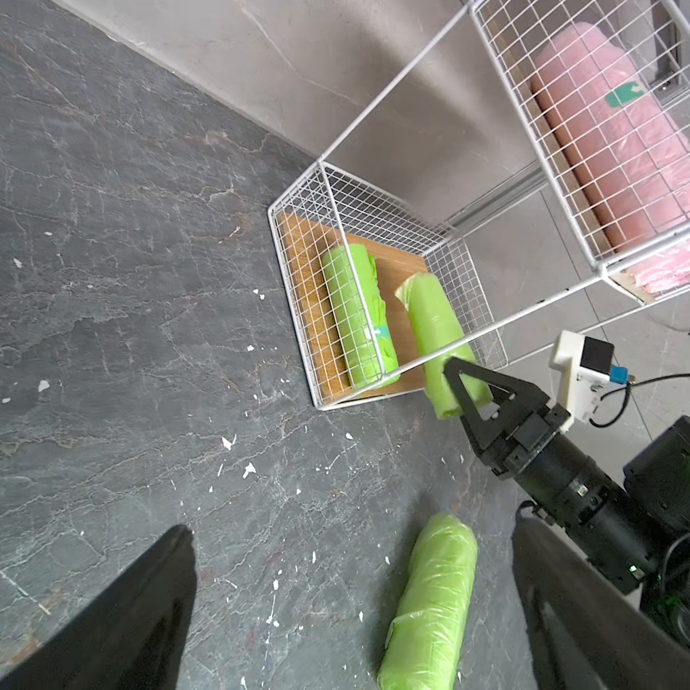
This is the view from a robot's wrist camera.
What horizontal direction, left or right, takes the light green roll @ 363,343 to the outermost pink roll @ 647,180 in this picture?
right
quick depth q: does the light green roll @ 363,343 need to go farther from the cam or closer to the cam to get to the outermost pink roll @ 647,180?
closer
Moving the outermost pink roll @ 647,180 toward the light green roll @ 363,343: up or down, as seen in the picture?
down
